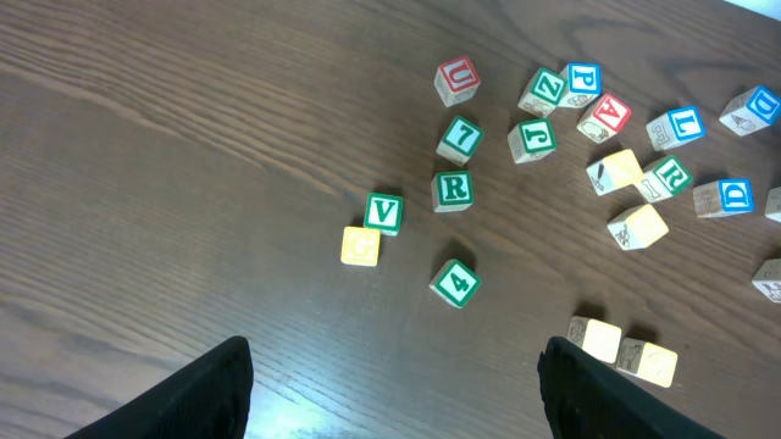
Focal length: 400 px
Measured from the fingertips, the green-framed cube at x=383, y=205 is 24.7 centimetres away.
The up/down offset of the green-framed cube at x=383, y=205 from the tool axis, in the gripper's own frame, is 6.6 centimetres down.
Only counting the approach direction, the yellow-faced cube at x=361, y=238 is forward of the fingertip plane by 22.1 centimetres.
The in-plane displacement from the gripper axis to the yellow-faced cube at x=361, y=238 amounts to 2.6 centimetres left and 8.8 centimetres down.
